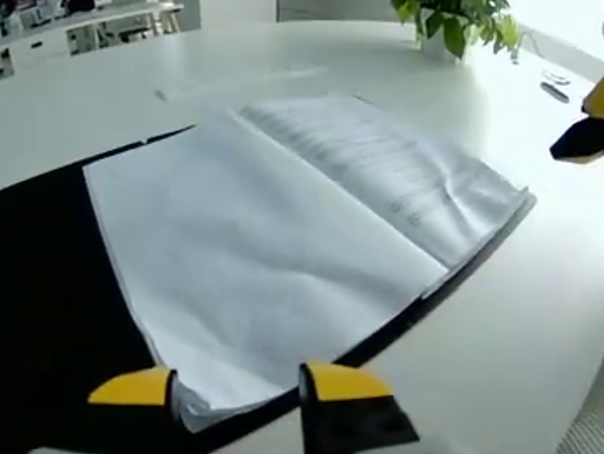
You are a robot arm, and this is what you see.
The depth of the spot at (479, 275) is 0.24 m.
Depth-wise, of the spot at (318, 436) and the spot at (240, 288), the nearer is the spot at (318, 436).
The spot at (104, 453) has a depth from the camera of 0.06 m.
